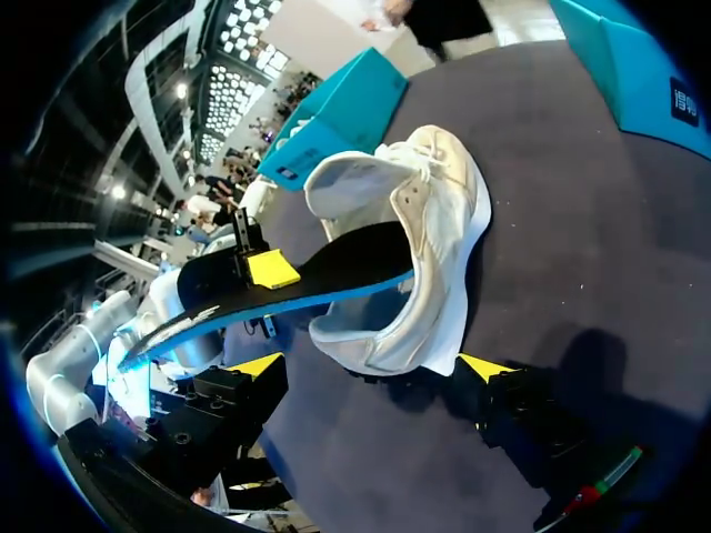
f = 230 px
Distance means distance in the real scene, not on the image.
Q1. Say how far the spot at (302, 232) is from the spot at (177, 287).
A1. 35.2 cm

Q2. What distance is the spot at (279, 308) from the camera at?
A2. 10.6 cm

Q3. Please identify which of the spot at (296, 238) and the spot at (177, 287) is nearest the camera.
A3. the spot at (177, 287)

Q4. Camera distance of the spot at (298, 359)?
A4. 36.2 cm

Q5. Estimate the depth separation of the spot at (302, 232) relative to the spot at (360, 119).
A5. 13.8 cm

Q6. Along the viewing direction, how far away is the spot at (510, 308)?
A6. 17.3 cm

